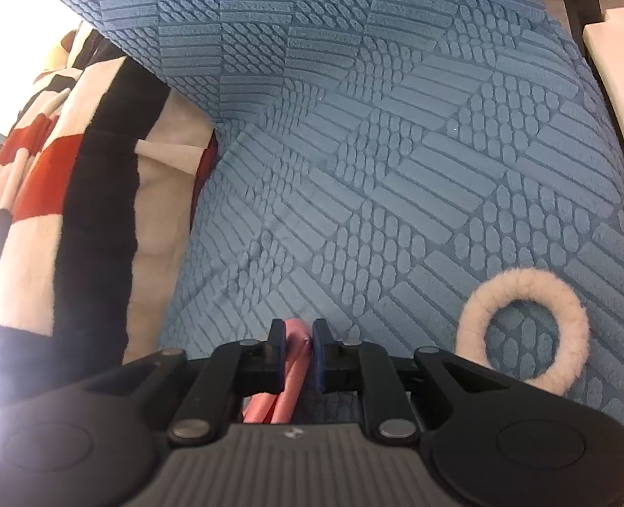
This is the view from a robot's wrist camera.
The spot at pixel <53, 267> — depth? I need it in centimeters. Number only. 27.4
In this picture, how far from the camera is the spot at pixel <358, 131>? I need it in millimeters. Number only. 229
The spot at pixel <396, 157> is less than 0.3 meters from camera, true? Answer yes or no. yes
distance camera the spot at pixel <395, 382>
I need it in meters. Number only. 0.076
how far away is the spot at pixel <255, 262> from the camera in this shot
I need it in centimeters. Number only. 24.1
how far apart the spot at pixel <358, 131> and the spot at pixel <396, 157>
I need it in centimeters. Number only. 4.3
